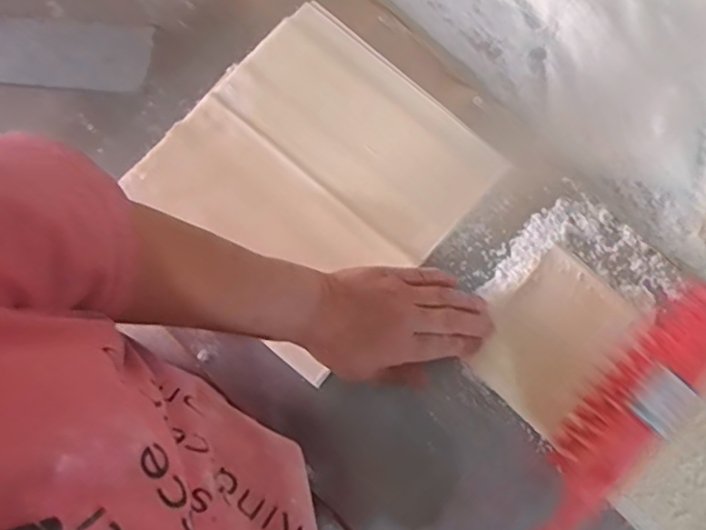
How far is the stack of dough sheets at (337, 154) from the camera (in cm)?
55.3
